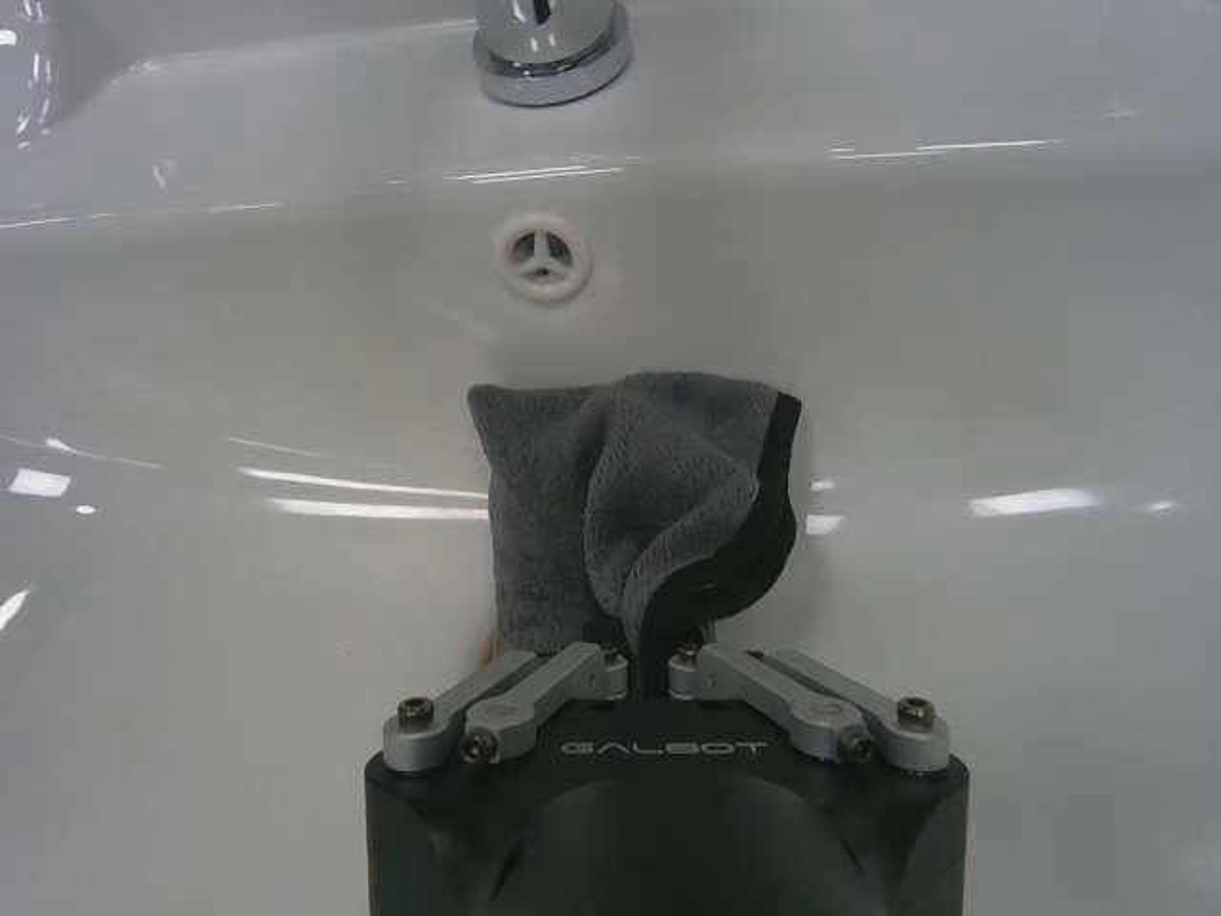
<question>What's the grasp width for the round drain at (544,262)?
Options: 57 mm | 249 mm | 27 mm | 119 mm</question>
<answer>27 mm</answer>
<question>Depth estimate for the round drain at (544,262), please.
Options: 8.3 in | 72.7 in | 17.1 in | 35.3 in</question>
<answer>8.3 in</answer>
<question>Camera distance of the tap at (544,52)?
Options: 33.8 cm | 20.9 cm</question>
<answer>20.9 cm</answer>
